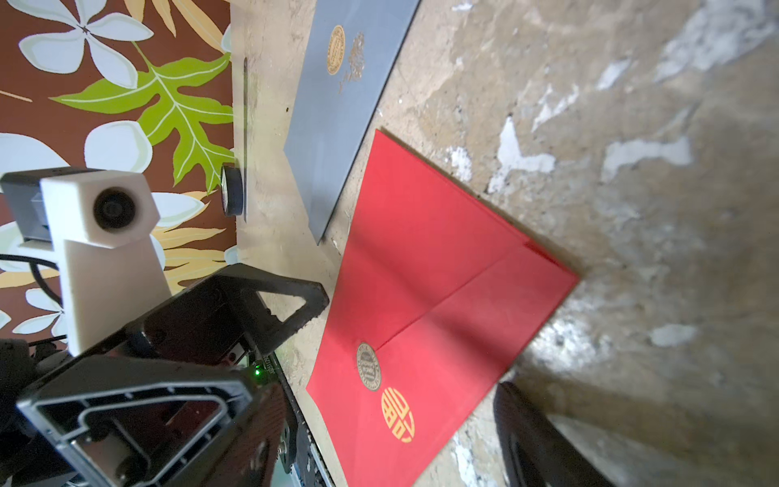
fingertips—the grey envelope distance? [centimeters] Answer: It measures 15.9 cm.
